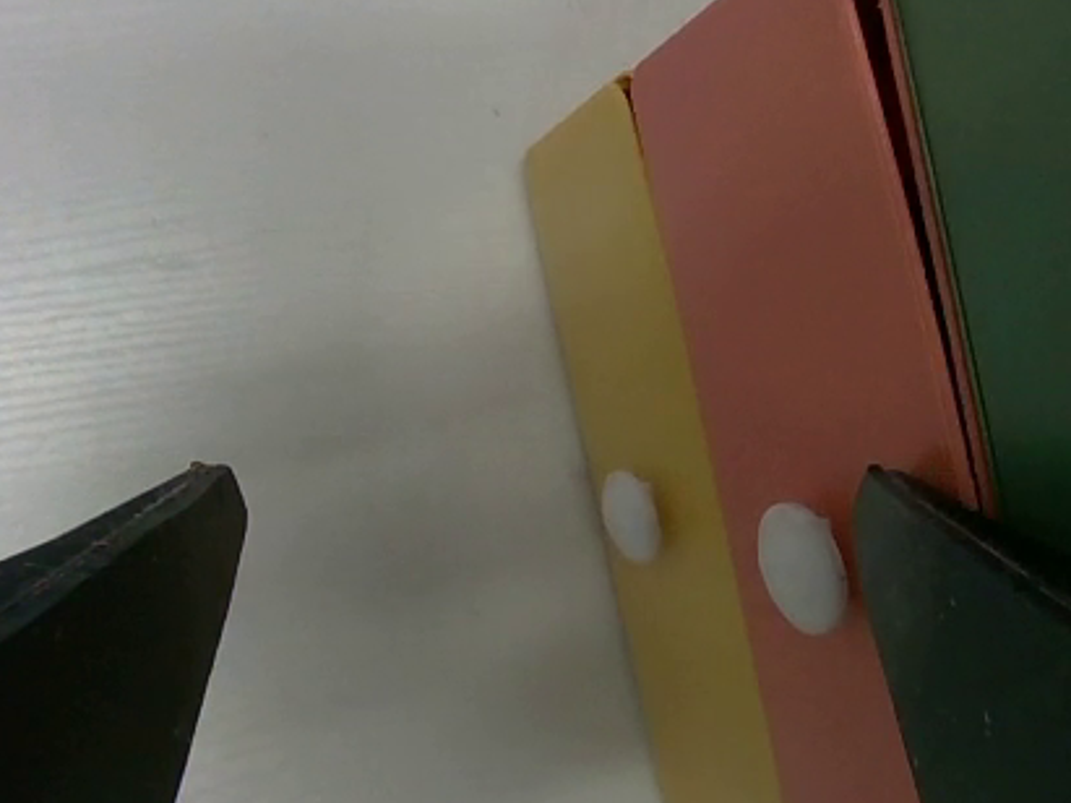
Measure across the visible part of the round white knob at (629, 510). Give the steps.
True size ≈ 2.1 cm
Endpoints: (619, 469), (642, 563)
Apparent size = sqrt((642 - 619)^2 + (563 - 469)^2) = 97 px
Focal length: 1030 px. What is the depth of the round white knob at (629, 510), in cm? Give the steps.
Distance = focal length * true size / apparent size = 1030 * 2.1 / 97 = 22.3 cm
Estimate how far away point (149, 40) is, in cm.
24.0
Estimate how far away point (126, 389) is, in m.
0.236
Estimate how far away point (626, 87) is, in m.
0.203
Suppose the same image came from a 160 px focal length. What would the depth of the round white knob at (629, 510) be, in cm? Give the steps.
Distance = focal length * true size / apparent size = 160 * 2.1 / 97 = 3.5 cm
